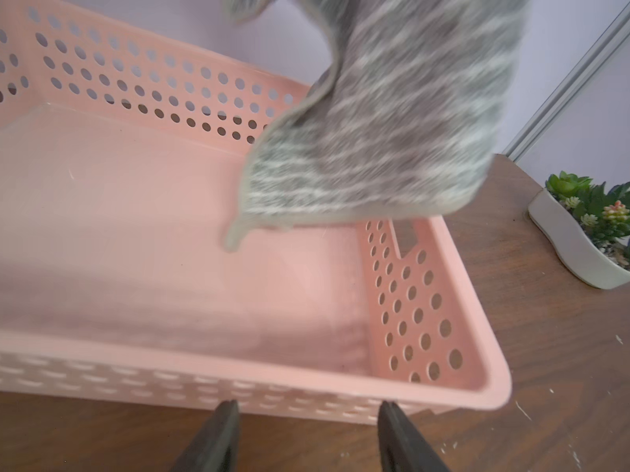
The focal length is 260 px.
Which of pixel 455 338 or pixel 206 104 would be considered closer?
pixel 455 338

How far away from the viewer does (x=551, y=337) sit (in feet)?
0.953

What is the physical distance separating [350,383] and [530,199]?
601mm

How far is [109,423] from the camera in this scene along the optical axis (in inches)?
5.02

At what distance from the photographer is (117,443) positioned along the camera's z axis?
12.4 centimetres

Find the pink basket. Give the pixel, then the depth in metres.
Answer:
(494, 386), 0.110 metres

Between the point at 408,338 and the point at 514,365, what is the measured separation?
0.512 feet

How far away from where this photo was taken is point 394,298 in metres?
0.191

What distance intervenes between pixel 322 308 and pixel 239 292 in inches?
2.55

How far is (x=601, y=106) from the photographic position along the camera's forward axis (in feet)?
1.814

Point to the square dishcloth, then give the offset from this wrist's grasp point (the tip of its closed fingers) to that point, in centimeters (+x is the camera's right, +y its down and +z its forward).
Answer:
(386, 122), offset (4.1, -11.0, 5.1)

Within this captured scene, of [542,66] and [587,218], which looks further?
[542,66]

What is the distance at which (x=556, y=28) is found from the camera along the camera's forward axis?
490mm

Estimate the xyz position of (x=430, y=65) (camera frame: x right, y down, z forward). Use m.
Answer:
(0.051, -0.071, 0.122)

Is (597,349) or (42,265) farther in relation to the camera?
(597,349)

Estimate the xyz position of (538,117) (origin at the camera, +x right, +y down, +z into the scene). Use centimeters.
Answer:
(50.0, -24.9, 62.3)

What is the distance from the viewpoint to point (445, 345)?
14.0 centimetres

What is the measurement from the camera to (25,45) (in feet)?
0.731

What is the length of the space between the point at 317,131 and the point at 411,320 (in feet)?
0.429
